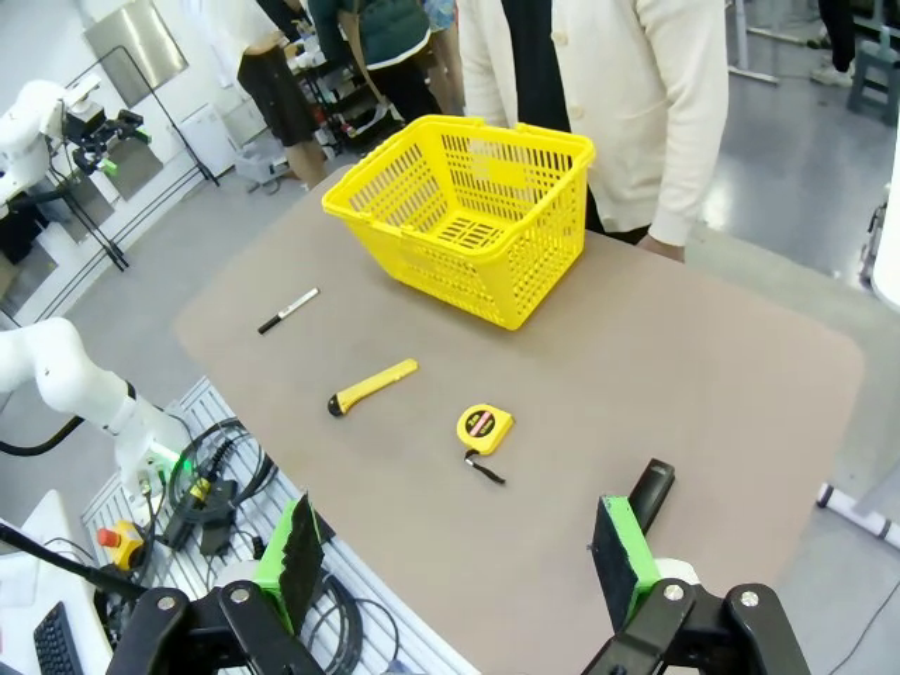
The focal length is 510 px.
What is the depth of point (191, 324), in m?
1.016
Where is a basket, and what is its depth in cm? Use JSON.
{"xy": [467, 207], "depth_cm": 90.7}
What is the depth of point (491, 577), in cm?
52.5
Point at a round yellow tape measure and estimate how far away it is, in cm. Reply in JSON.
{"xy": [483, 425], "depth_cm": 62.5}
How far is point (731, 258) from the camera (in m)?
1.787
